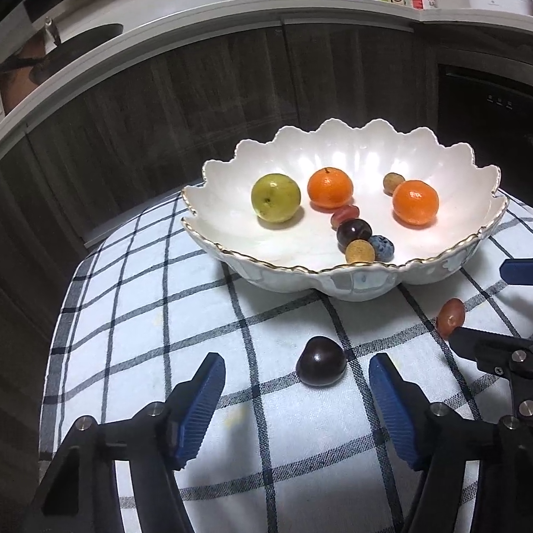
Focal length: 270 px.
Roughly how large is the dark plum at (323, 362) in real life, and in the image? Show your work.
Physical span ≈ 2.9 cm
Edge pixels: (311, 387), (334, 341)
Span in pixels = √((334 − 311)² + (387 − 341)²) = 51 px
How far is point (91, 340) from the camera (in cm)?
19.2
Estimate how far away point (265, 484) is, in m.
0.112
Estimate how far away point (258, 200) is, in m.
0.235
